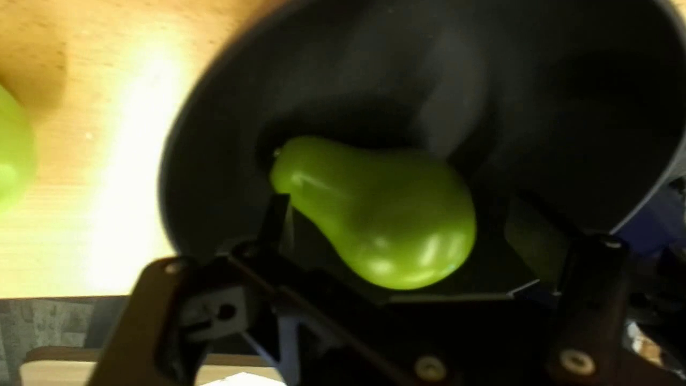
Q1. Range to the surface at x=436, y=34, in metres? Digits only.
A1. 0.152

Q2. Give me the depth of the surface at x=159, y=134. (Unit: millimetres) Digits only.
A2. 177

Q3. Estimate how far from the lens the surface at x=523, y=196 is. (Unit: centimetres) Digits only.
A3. 15.1

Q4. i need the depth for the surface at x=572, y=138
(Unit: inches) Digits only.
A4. 6.4

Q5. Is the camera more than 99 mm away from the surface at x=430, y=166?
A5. yes

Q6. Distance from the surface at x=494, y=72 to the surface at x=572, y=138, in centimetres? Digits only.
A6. 4.2

